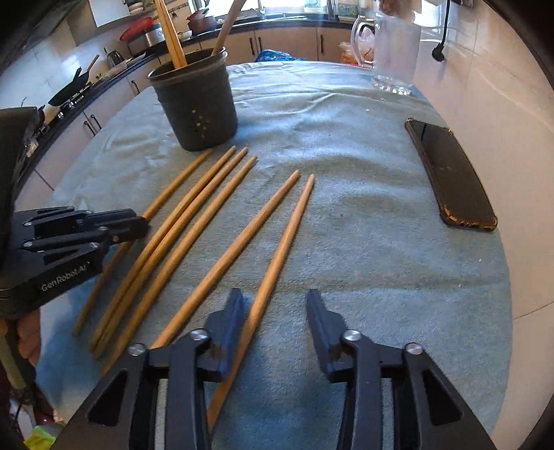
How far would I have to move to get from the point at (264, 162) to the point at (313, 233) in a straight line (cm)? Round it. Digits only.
9

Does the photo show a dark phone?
Yes.

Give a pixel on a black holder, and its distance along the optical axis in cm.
(197, 104), 16 cm

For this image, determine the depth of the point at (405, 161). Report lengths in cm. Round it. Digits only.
17

